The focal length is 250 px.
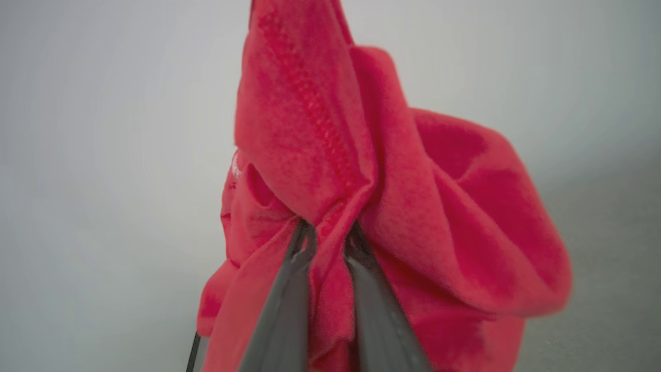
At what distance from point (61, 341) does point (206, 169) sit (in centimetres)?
41.2

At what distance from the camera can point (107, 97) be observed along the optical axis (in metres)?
0.44

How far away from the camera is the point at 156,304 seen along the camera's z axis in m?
0.62

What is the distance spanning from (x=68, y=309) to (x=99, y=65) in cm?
45.7

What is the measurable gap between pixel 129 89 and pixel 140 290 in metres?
0.47

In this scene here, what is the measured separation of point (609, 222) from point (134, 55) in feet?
2.63

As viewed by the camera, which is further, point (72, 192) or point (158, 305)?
point (158, 305)

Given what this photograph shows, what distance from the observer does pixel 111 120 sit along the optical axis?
45.5 centimetres

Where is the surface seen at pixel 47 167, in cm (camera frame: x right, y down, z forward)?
(-53.5, -2.2, 44.9)

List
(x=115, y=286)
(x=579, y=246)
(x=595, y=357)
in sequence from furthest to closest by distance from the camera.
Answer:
(x=115, y=286) > (x=579, y=246) > (x=595, y=357)

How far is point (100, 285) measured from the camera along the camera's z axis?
510 millimetres

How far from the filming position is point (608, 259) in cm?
31.9

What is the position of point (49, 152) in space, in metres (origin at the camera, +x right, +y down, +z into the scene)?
(-0.540, -0.051, 0.457)

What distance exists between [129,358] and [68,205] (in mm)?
367

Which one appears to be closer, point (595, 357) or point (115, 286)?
point (595, 357)

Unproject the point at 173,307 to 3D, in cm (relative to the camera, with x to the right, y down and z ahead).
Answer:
(-42.1, 34.7, 66.5)

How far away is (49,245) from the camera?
1.434 ft

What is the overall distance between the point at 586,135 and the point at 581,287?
0.28m

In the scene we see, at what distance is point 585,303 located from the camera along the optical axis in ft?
0.95

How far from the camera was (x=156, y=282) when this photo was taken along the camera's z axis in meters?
0.63

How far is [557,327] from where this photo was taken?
0.28 meters

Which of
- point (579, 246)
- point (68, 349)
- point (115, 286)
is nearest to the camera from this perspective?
point (579, 246)

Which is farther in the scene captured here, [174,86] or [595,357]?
[174,86]
